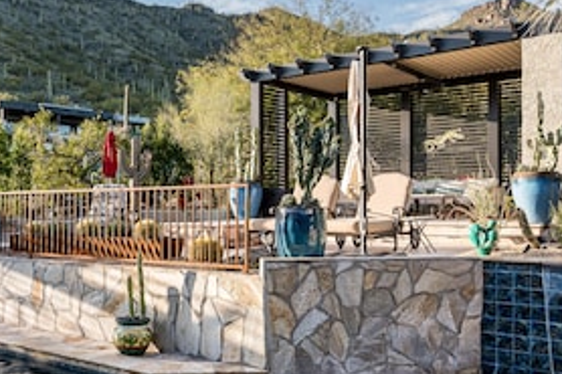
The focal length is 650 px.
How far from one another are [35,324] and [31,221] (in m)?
1.42

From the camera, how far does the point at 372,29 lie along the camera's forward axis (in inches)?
964

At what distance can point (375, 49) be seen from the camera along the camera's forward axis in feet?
38.1

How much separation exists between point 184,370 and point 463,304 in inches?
113

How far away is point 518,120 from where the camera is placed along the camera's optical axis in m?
14.3

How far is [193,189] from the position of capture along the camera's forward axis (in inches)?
259

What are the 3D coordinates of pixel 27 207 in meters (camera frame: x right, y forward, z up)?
(-3.54, 8.60, -0.28)

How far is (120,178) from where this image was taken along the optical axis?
48.3 ft

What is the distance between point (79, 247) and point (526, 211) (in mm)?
5849

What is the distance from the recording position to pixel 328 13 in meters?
24.1

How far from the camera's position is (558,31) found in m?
10.7

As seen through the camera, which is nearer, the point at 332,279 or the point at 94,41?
the point at 332,279

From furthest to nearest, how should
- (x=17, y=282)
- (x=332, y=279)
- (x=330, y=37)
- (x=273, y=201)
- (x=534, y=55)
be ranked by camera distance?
1. (x=330, y=37)
2. (x=273, y=201)
3. (x=534, y=55)
4. (x=17, y=282)
5. (x=332, y=279)

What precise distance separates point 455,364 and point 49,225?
525 cm

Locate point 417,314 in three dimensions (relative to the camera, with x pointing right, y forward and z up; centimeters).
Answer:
(134, 671, -128)

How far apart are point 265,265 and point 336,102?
9532 millimetres

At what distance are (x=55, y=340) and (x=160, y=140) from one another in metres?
10.3

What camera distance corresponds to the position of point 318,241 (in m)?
6.76

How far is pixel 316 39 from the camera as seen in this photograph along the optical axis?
919 inches

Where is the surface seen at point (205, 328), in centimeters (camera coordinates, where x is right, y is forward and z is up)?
(-83, 682, -151)

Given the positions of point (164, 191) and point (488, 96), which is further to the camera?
point (488, 96)

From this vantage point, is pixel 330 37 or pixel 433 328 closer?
pixel 433 328

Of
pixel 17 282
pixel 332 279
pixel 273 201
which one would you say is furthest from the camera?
pixel 273 201
